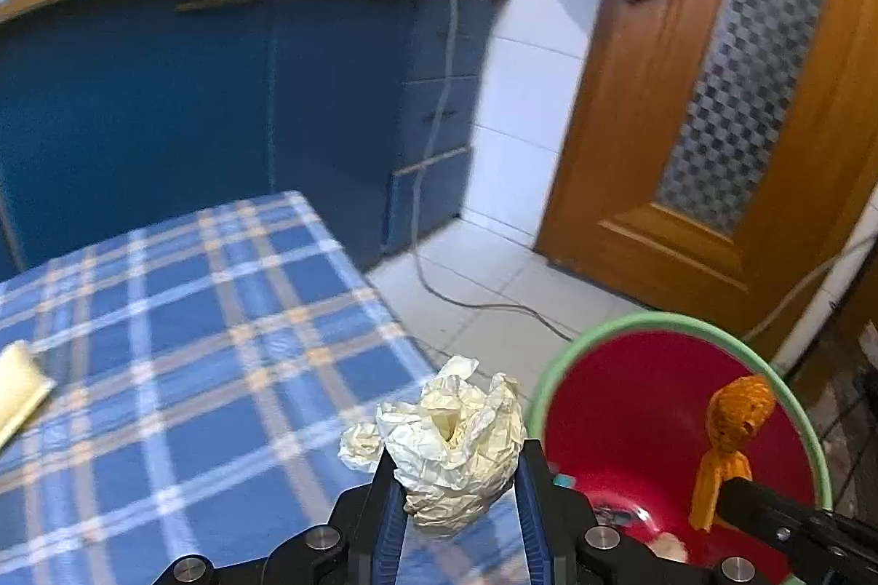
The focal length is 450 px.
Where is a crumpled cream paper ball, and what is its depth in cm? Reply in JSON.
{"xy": [452, 446], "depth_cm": 10.5}
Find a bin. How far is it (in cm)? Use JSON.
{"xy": [630, 391], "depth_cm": 39.1}
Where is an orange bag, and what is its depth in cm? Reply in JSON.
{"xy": [739, 420], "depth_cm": 13.9}
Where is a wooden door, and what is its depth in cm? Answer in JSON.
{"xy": [746, 93], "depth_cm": 83.7}
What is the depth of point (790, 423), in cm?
29.8
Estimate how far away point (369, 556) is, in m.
0.07
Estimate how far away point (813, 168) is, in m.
0.84
